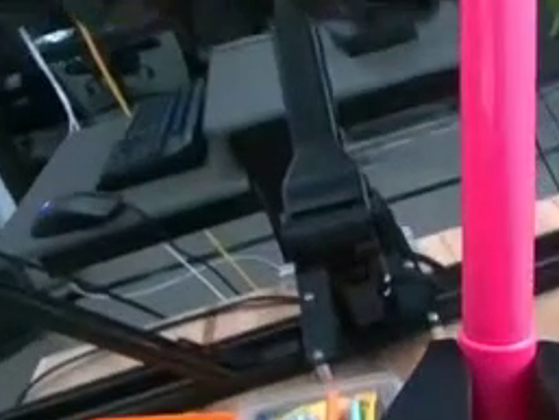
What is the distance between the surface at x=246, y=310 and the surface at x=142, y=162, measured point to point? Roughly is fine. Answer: I get 39cm.
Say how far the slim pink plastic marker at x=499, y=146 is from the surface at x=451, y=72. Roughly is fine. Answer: Looks like 92cm.
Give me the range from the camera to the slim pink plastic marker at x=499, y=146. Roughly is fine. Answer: I'd estimate 9cm.
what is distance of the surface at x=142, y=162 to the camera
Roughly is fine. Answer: 111cm or so.
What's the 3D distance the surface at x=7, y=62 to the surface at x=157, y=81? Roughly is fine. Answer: I'd say 67cm.
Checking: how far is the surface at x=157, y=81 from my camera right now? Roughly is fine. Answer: It's 384cm away.
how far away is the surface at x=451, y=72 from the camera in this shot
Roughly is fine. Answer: 96cm from the camera.
